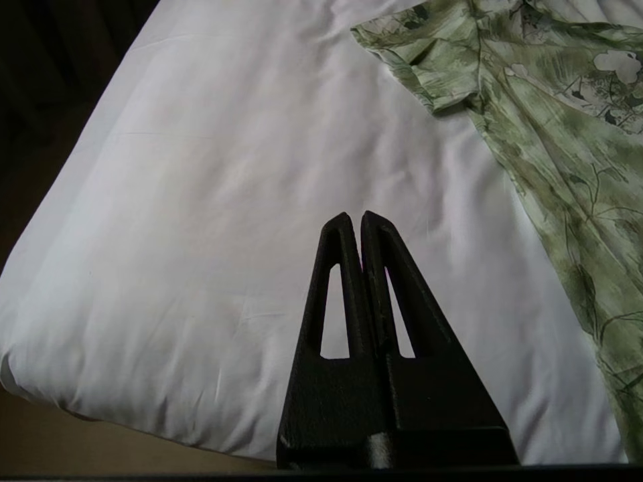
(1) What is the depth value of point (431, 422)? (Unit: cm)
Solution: Roughly 7.1 centimeters from the viewpoint.
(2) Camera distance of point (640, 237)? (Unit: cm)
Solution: It's 35.6 centimeters away.
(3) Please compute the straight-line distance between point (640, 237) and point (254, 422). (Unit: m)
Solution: ~0.336 meters
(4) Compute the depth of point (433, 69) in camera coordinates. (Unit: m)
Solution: Its depth is about 0.464 meters.
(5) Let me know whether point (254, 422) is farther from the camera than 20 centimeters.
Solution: yep
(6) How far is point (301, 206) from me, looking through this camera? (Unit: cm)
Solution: Around 35.0 centimeters.
